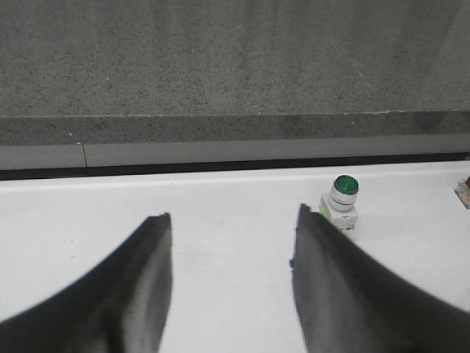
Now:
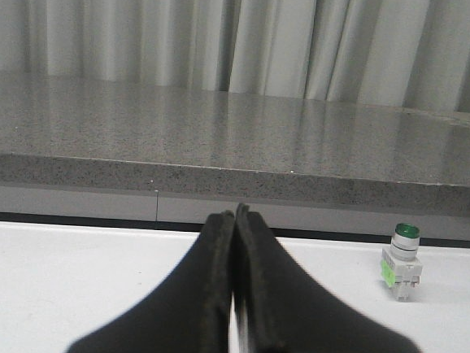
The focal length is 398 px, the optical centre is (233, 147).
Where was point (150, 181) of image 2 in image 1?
[69, 135]
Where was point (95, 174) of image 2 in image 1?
[1, 133]
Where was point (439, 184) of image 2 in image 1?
[387, 111]
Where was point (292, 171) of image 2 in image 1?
[232, 110]
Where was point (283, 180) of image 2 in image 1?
[221, 121]
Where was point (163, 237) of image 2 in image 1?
[97, 188]
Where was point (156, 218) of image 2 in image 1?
[86, 164]
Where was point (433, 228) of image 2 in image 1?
[377, 149]
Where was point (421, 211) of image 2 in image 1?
[367, 137]
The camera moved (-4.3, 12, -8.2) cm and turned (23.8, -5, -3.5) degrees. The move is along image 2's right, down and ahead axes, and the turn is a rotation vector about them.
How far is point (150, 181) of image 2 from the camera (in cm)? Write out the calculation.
Match in image 1: (69, 135)
Lens distortion: small
Corrected for the turn = (69, 135) rotated by (-23.8, 5, 3.5) degrees = (94, 296)
Disparity in y = 296 − 181 = 115 px
Pixels from centre = 296 − 147 = 149 px
Depth = (focal length × move down − pixels from centre × move ahead) / disparity = (398 × 12 − 149 × (-8.2)) / 115 = (4776 − (-1221.8)) / 115 = 5997.8 / 115 = 52.2 cm
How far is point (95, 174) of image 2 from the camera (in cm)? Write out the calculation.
Match in image 1: (1, 133)
Lens distortion: small
Corrected for the turn = (1, 133) rotated by (-23.8, 5, 3.5) degrees = (28, 289)
Disparity in y = 289 − 174 = 115 px
Pixels from centre = 289 − 147 = 142 px
Depth = (focal length × move down − pixels from centre × move ahead) / disparity = (398 × 12 − 142 × (-8.2)) / 115 = (4776 − (-1164.4)) / 115 = 5940.4 / 115 = 51.7 cm
